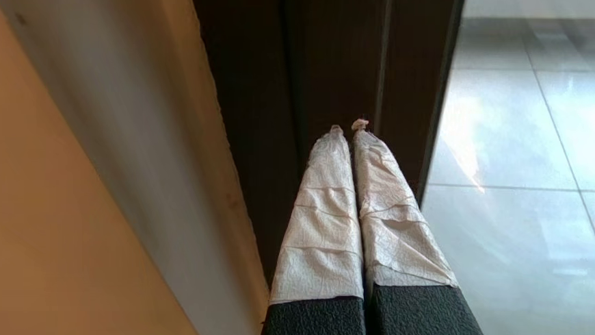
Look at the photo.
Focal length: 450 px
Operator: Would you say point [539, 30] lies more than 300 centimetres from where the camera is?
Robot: no
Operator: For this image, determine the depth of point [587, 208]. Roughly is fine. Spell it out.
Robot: one hundred twenty-three centimetres
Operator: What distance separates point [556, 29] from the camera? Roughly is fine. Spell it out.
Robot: one hundred sixty-three centimetres
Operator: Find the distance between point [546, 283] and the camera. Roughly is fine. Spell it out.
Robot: one hundred twelve centimetres
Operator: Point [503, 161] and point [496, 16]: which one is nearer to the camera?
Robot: point [503, 161]
